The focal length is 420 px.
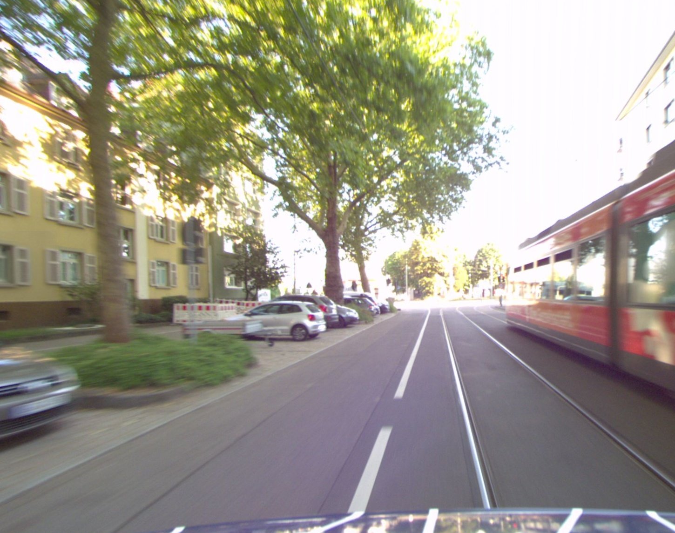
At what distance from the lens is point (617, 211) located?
19.3 ft

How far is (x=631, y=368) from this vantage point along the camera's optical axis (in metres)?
5.31

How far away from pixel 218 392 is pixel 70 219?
20.0m

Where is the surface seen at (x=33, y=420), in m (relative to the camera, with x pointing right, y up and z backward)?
(-3.19, -1.72, -5.43)

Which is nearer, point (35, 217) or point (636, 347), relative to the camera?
point (636, 347)

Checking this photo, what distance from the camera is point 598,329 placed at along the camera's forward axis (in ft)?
21.1

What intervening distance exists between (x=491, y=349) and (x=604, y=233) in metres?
5.31

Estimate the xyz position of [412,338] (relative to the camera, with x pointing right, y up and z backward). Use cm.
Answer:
(290, -268, -1546)

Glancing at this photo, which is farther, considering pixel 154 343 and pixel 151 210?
pixel 151 210

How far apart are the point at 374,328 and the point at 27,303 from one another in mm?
14820

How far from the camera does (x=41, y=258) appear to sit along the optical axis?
73.5 feet

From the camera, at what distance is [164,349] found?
9.37 m

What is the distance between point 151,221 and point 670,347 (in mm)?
29441

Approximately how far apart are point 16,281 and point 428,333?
17.2 metres

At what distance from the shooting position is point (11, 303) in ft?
68.6

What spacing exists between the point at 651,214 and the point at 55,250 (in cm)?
2460

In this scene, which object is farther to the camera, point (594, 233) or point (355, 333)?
point (355, 333)

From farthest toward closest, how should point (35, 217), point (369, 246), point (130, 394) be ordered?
point (369, 246)
point (35, 217)
point (130, 394)

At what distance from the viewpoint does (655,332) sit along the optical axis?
4.55 meters

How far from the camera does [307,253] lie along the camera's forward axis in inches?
1503

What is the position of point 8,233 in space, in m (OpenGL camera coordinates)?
(-12.87, 1.19, -21.12)

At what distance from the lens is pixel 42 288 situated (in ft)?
73.2

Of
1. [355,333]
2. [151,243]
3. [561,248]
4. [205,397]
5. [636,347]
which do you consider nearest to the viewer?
[636,347]
